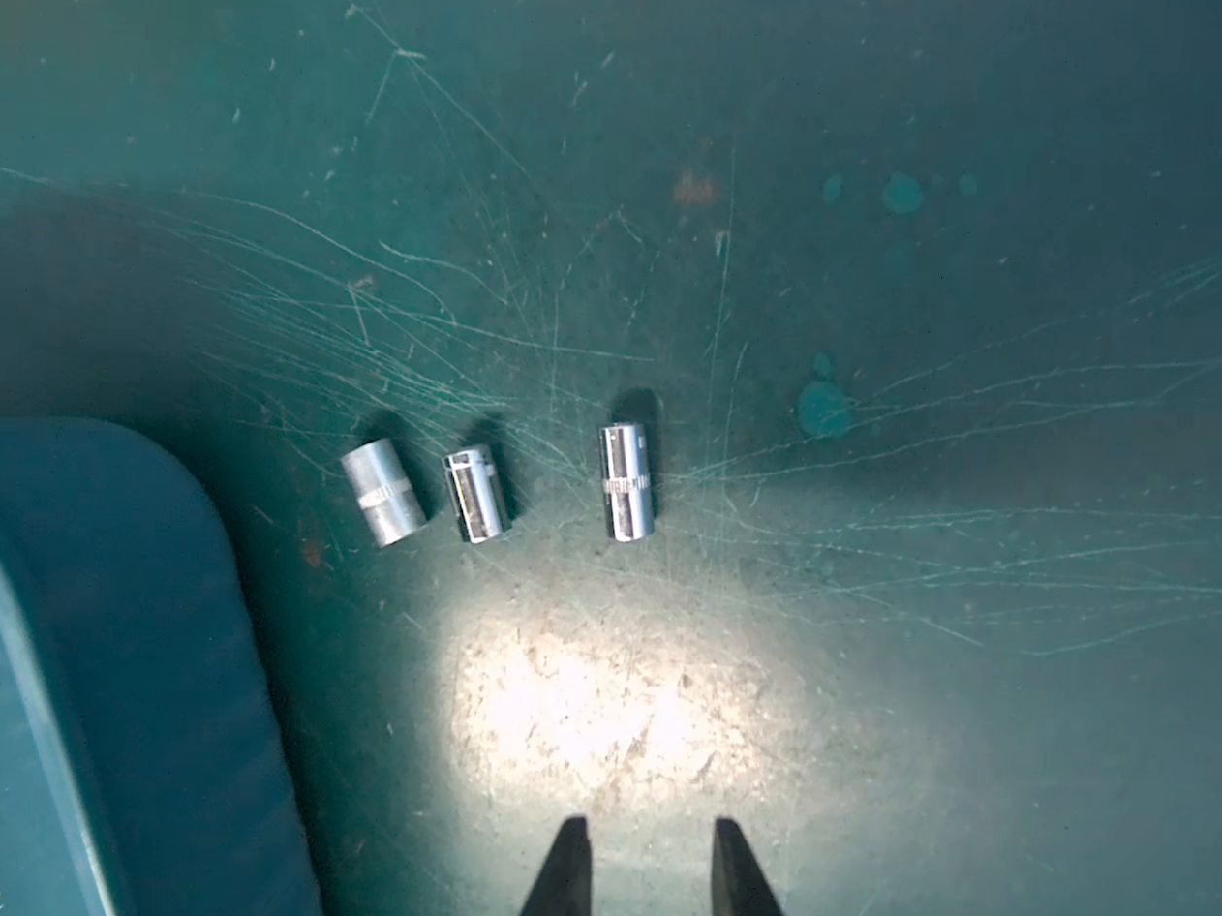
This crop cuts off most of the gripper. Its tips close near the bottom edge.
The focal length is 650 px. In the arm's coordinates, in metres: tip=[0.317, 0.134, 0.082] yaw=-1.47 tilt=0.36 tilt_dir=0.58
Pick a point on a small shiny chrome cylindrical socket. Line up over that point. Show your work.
Small shiny chrome cylindrical socket: at (381, 485)
Spot straight below the gripper: (683, 682)
Gap right in the image ≈ -0.074 m
Gap up in the image ≈ 0.047 m
Image right, in the arm's axes = (cos(yaw), sin(yaw)) = (cos(-1.47), sin(-1.47)) = (0.101, -0.995)
Image up, in the arm's axes = (-sin(yaw), cos(yaw)) = (0.995, 0.101)
Move = gap right × image right + gap up × image up = -0.074 × (0.101, -0.995) + 0.047 × (0.995, 0.101) = (0.039, 0.078) m
New position = tip + move = (0.317, 0.134) + (0.039, 0.078) = (0.356, 0.212) m
Distance to move = √(0.039² + 0.078²) = 0.087 m
Lined up before the move (within 0.02 m)? 0.087 ≥ 0.02, so no
